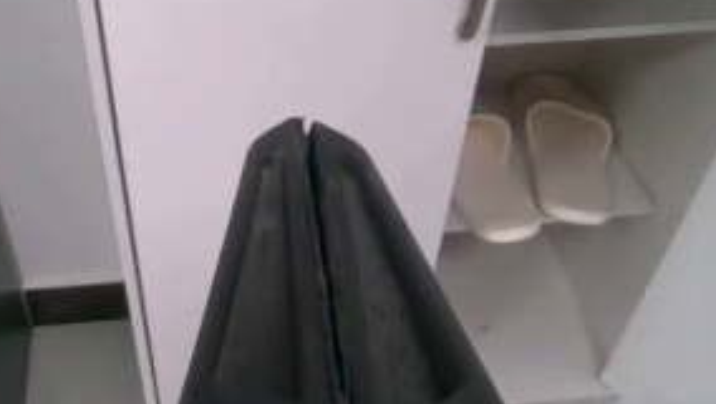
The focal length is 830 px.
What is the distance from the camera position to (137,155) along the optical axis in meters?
0.545

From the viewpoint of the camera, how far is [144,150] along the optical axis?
54.4 centimetres

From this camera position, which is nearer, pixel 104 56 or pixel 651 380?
pixel 104 56

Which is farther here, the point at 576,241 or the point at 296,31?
the point at 576,241

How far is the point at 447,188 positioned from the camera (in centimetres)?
62.3

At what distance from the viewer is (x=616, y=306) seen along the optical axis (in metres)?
0.877

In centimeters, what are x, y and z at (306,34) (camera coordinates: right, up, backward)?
(-3.4, 10.3, -50.6)

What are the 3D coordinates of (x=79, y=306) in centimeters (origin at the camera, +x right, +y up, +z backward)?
(-36.3, -13.6, -102.9)

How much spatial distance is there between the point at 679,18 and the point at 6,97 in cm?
61.9

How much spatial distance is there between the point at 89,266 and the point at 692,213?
0.668 metres

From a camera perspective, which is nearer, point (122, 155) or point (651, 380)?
point (122, 155)

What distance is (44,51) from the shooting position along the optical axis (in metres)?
0.774

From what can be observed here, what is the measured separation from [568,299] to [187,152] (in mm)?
567

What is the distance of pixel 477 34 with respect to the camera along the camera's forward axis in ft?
1.745

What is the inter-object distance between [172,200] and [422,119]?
0.184 meters

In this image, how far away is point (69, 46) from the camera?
77.4cm

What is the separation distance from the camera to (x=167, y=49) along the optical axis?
492 mm
